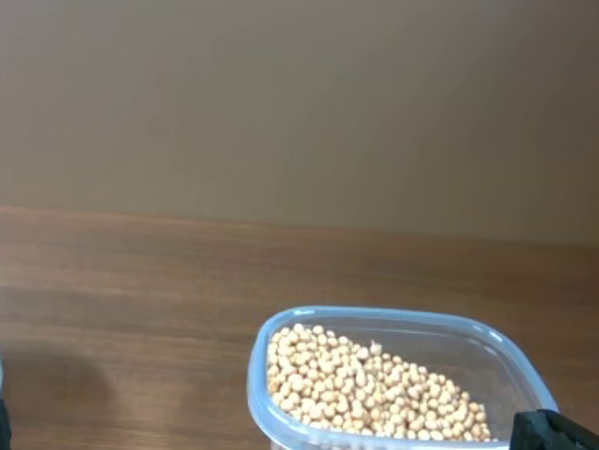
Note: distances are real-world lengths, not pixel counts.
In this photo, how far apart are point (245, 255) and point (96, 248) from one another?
0.506ft

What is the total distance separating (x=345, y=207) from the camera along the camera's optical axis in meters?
0.634

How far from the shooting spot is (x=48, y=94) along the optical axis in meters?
0.563

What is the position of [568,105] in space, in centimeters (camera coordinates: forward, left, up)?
(59.6, -29.1, 12.9)

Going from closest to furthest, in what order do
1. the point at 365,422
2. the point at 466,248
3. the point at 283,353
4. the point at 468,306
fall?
the point at 365,422 < the point at 283,353 < the point at 468,306 < the point at 466,248

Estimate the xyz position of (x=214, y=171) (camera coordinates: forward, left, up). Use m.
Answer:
(0.608, 0.099, 0.061)

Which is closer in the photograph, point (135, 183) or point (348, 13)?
point (348, 13)

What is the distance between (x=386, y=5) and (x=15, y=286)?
1.463 feet

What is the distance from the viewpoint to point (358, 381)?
0.307 meters

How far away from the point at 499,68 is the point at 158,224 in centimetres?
40.8

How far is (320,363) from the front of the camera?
30.6cm

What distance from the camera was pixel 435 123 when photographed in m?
0.598

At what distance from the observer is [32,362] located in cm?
37.2

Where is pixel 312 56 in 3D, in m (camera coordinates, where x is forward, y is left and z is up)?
(0.562, -0.013, 0.175)

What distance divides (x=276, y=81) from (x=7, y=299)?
1.112 feet

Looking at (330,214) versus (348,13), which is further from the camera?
(330,214)

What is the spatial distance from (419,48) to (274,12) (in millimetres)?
154

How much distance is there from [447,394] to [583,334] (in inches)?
8.59

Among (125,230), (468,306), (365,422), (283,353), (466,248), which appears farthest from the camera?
(466,248)

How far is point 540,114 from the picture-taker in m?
0.599

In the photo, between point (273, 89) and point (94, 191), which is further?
point (94, 191)

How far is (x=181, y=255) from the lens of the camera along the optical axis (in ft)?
1.783

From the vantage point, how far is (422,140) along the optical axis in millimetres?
605
